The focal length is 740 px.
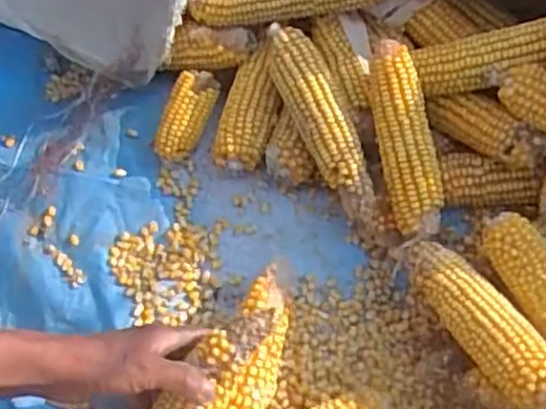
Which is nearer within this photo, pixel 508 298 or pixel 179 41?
pixel 508 298

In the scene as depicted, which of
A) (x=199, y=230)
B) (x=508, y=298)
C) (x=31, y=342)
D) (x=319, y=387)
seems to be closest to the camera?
(x=31, y=342)

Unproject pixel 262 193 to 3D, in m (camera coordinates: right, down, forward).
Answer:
(-0.009, -0.010, 0.665)

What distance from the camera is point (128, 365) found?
49.8 centimetres

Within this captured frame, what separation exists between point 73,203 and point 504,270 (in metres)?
0.384

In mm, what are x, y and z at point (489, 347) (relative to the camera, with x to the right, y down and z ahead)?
(151, 100, 519)

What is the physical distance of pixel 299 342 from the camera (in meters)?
0.625

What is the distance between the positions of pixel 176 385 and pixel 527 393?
0.238 m

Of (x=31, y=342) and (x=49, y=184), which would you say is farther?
(x=49, y=184)

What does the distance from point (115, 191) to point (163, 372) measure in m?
0.227

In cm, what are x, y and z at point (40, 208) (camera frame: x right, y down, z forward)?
(-21.3, 0.3, 67.9)

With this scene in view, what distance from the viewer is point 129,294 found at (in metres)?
0.650

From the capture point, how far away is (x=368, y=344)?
62.5cm

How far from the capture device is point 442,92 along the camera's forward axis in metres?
0.615

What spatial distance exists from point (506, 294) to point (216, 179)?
274 mm

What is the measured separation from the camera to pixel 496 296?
1.769 feet

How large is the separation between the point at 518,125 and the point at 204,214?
284mm

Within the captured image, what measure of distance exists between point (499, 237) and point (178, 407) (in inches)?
10.46

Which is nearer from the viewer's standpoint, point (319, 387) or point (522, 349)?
point (522, 349)

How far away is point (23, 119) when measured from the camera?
0.736m

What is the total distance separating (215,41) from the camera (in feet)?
2.224

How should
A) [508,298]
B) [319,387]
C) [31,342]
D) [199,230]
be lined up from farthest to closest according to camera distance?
[199,230] > [319,387] > [508,298] > [31,342]

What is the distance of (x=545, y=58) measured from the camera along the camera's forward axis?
0.568 m
